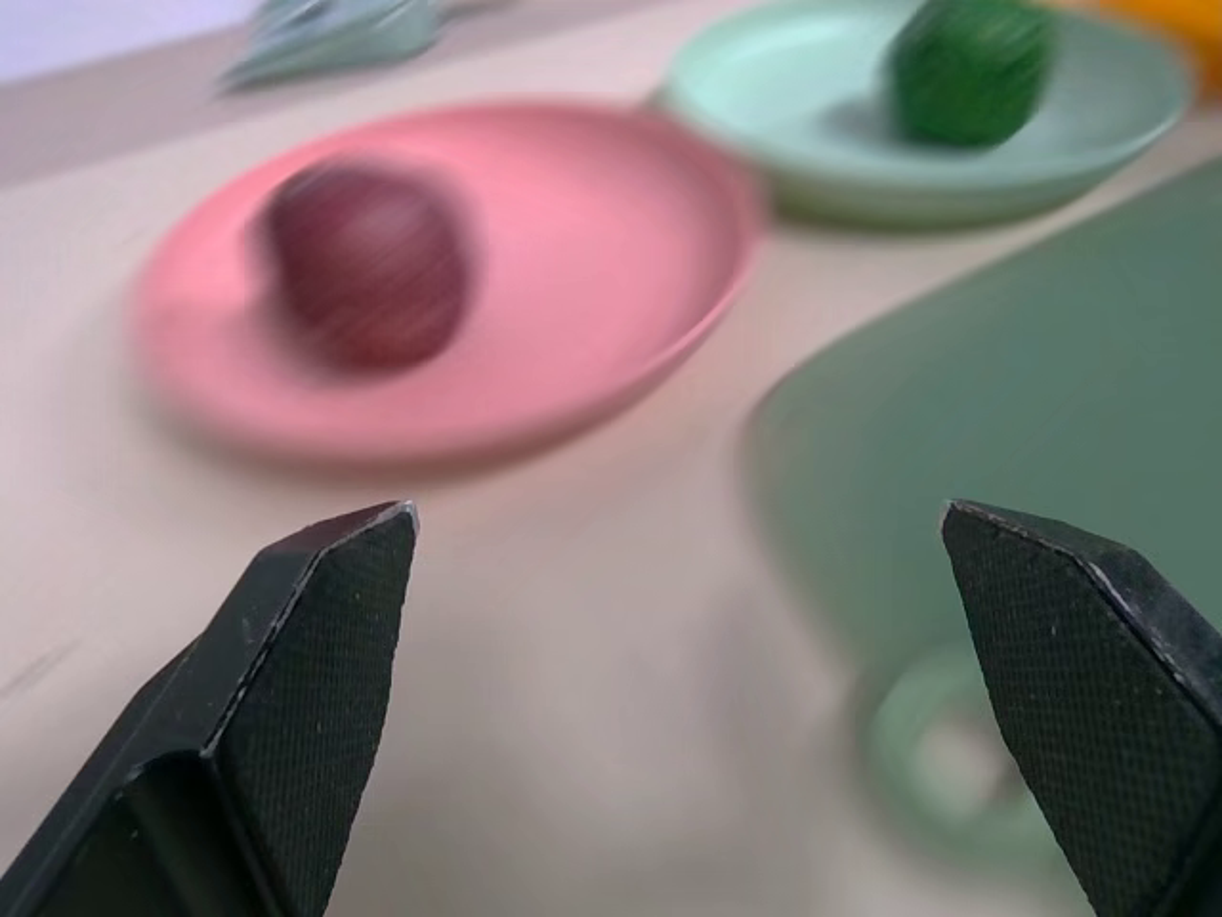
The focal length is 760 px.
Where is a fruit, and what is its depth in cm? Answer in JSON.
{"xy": [361, 258], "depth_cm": 20.0}
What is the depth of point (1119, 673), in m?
0.067
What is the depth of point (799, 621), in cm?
15.9
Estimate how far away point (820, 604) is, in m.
0.161
